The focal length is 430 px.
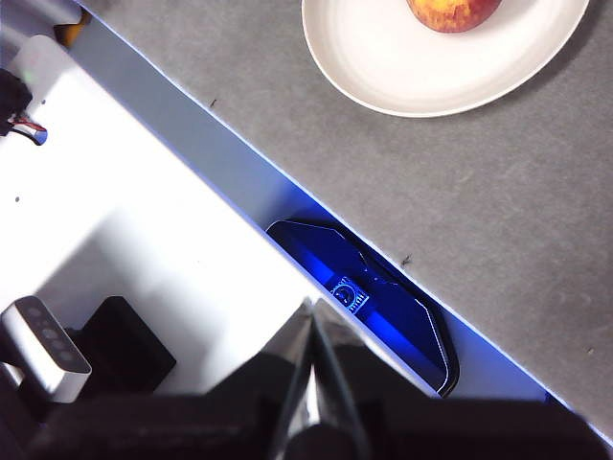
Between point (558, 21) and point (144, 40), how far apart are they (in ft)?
1.169

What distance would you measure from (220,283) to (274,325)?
0.193 feet

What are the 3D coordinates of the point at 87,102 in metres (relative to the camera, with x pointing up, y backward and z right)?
(0.127, -0.434, -0.227)

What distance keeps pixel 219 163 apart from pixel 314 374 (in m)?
1.200

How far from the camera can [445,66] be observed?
0.321 m

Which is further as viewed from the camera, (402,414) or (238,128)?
(238,128)

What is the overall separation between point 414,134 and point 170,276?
9.31 inches

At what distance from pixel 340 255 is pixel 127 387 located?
651 millimetres

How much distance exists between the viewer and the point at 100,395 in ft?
1.133

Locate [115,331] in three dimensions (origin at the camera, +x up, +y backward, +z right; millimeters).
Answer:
(-90, -380, -174)

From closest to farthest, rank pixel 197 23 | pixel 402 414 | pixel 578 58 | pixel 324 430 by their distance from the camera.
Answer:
pixel 402 414 → pixel 324 430 → pixel 578 58 → pixel 197 23

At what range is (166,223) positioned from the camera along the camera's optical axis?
1.263 feet

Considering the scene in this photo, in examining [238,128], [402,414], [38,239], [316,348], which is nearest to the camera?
[402,414]

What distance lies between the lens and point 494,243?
0.298 meters

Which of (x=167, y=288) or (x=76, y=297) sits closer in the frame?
(x=167, y=288)

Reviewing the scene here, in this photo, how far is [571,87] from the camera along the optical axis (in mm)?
294

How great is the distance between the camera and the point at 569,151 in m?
0.289

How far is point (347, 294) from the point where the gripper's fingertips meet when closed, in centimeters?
79.8

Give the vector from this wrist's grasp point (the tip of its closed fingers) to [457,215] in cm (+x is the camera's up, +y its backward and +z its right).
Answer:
(3.6, -17.5, 10.2)

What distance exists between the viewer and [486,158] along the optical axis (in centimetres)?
30.7

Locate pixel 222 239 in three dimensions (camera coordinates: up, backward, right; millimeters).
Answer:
(-9, -361, -77)

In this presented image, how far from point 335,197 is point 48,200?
0.302m

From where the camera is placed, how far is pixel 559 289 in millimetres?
282

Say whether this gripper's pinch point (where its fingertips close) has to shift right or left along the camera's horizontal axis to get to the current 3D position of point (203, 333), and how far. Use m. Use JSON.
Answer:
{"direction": "left", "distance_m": 0.092}

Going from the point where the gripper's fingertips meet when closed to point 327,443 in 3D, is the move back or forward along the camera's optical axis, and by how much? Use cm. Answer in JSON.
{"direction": "back", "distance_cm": 5.8}

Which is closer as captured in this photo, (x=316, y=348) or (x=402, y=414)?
(x=402, y=414)

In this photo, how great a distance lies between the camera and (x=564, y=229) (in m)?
0.285
